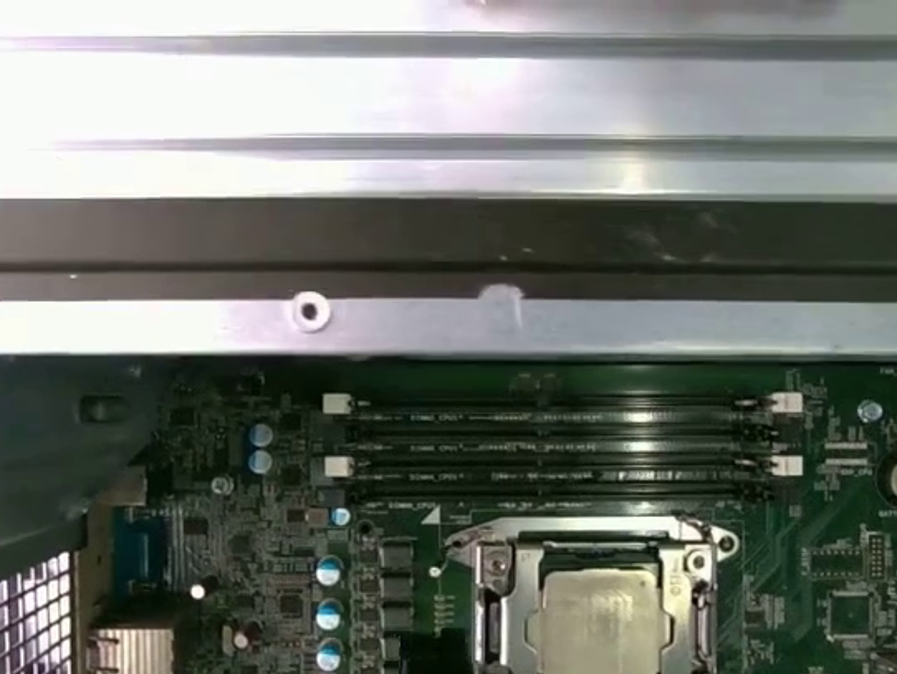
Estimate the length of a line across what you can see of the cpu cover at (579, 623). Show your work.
Actual span ≈ 8.4 cm
Edge pixels: (470, 623), (715, 623)
Apparent span = 715 − 470 = 245 px
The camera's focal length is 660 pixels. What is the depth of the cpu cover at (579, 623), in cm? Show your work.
Distance = focal length × actual span / apparent span = 660 × 8.4 / 245 = 22.6 cm
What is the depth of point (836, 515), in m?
0.23
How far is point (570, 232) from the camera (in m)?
0.08
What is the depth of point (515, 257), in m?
0.08
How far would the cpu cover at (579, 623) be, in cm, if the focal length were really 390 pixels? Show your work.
Distance = focal length × actual span / apparent span = 390 × 8.4 / 245 = 13.4 cm
